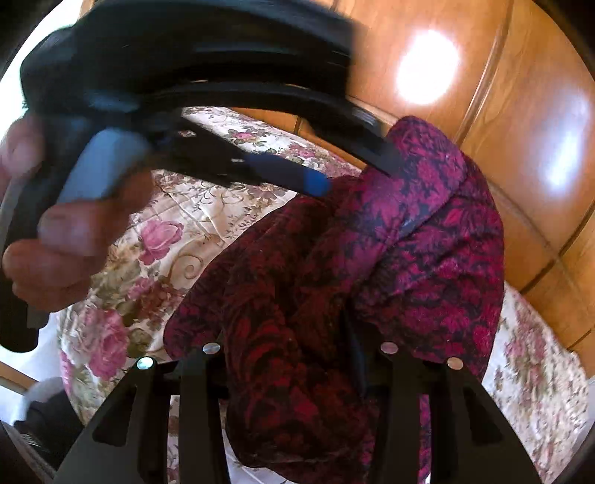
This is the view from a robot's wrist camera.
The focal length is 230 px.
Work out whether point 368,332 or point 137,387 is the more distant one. point 368,332
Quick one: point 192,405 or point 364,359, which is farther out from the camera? point 364,359
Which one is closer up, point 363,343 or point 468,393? point 468,393
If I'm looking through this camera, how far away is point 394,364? 67 mm
